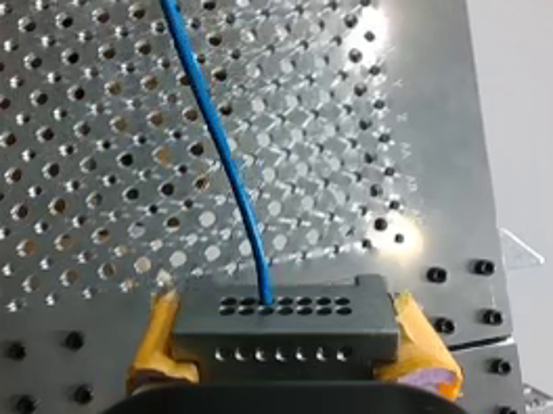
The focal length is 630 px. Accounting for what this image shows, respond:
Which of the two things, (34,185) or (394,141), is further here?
(394,141)

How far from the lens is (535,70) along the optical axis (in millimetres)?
401

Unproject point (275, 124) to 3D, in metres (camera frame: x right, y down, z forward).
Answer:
(-0.001, -0.048, 0.366)

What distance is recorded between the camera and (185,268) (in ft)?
1.171

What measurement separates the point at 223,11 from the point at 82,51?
0.081 metres

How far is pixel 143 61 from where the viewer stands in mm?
357

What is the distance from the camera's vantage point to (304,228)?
0.366 m

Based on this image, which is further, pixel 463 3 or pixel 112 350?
pixel 463 3

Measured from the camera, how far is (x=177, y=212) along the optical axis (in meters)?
0.357

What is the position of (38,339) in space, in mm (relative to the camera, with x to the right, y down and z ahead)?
(-131, 73, 346)

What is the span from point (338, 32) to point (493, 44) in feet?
0.334

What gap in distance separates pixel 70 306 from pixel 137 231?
0.055 metres

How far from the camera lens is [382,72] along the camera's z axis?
374mm

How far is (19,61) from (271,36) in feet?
0.458

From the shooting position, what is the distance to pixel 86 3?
0.354m

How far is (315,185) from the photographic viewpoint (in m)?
0.368

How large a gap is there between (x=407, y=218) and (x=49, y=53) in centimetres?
22.4

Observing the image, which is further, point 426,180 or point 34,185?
point 426,180

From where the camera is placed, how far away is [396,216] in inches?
14.68

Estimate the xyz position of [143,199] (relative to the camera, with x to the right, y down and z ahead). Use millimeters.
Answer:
(-75, -4, 355)

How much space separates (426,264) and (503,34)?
152 millimetres
